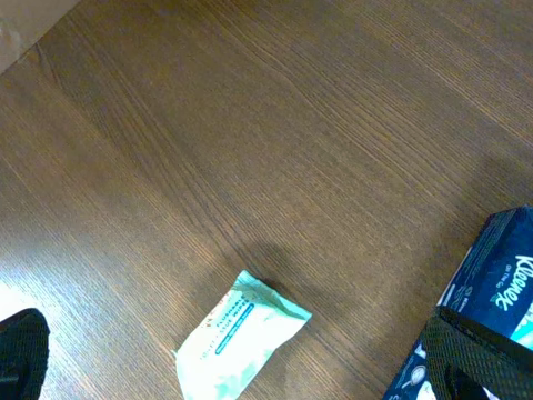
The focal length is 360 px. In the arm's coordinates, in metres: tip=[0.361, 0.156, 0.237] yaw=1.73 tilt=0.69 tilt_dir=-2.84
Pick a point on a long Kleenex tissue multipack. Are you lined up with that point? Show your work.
Long Kleenex tissue multipack: pixel (526, 287)
Going straight down, the gripper lands at: (275, 299)
Offset right in the picture ≈ 0.182 m
Offset up in the picture ≈ 0.011 m
Picture right, in the arm's axes = (cos(yaw), sin(yaw)) = (cos(1.73), sin(1.73)) = (-0.159, 0.987)
Picture up, in the arm's axes = (-sin(yaw), cos(yaw)) = (-0.987, -0.159)
Move = offset right × picture right + offset up × picture up = 0.182 × (-0.159, 0.987) + 0.011 × (-0.987, -0.159) = (-0.040, 0.178) m
New position = tip + move = (0.361, 0.156) + (-0.040, 0.178) = (0.321, 0.334) m
Length of the move = √((-0.040)² + 0.178²) = 0.182 m
Lined up (within 0.02 m)? 0.182 ≥ 0.02, so no
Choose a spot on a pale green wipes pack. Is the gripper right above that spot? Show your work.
Pale green wipes pack: pixel (254, 320)
Going straight down, the gripper lands at: (275, 299)
Offset right in the picture ≈ -0.016 m
Offset up in the picture ≈ -0.017 m
Picture right, in the arm's axes = (cos(yaw), sin(yaw)) = (cos(1.73), sin(1.73)) = (-0.159, 0.987)
Picture up, in the arm's axes = (-sin(yaw), cos(yaw)) = (-0.987, -0.159)
Move = offset right × picture right + offset up × picture up = -0.016 × (-0.159, 0.987) + (-0.017) × (-0.987, -0.159) = (0.019, -0.013) m
New position = tip + move = (0.361, 0.156) + (0.019, -0.013) = (0.380, 0.143) m
Length of the move = √(0.019² + (-0.013)²) = 0.023 m
Lined up (within 0.02 m)? 0.023 ≥ 0.02, so no
